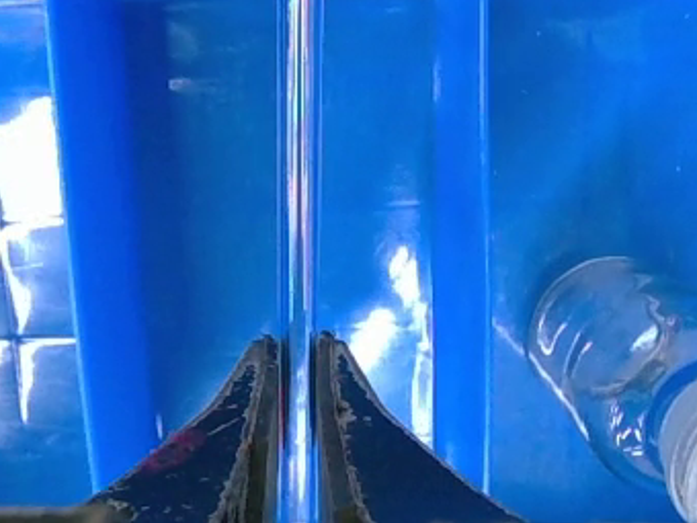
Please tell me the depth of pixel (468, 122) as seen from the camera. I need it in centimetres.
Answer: approx. 16.7cm
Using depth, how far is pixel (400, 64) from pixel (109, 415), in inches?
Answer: approx. 4.4in
